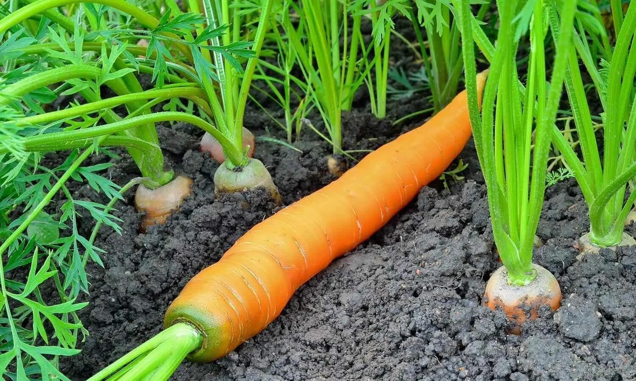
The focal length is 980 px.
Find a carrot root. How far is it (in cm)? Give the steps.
Position in the image: (314, 233)
Edges: (164, 324), (484, 81)
Size in pixels = sqrt((484 - 164)^2 + (324 - 81)^2) = 402 px
Physical size ≈ 17.0 cm
Depth = focal length * physical size / size in pixels = 980 * 17.0 / 402 = 41.4 cm
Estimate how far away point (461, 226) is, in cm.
41.2
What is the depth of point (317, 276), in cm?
41.9
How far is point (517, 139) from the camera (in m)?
0.35
